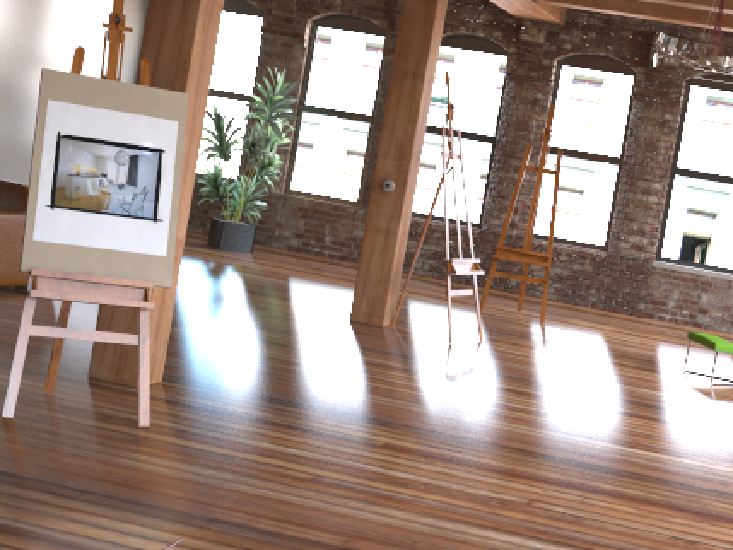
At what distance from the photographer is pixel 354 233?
17477 millimetres

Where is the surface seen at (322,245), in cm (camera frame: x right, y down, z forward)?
(-50, -35, 1760)

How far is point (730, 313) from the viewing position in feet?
53.2

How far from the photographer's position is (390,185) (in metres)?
12.2

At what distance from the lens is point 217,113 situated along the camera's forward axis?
55.7ft

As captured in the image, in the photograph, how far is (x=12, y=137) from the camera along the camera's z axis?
1585 centimetres

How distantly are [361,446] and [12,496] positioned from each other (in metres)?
2.19

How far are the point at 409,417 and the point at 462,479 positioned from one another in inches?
55.4

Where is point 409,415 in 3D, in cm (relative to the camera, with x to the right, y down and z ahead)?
(25, 79, 855)

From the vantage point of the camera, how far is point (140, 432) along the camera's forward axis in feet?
23.3

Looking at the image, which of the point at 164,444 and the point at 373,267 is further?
the point at 373,267

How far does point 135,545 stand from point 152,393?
2.79m

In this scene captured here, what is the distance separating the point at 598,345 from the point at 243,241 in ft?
16.6

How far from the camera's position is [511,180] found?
16.9 m

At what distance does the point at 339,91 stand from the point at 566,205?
2994 mm

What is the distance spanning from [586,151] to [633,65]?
43.4 inches

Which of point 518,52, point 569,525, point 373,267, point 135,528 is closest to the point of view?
point 135,528

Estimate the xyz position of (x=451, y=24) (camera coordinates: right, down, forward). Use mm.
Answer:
(963, -2825, 16990)

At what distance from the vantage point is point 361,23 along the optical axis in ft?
57.4

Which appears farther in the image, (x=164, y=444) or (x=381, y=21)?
(x=381, y=21)

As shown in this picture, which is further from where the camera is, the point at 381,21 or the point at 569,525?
the point at 381,21

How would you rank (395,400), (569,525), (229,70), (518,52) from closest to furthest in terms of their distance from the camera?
1. (569,525)
2. (395,400)
3. (518,52)
4. (229,70)

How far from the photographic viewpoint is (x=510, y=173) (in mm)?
16885
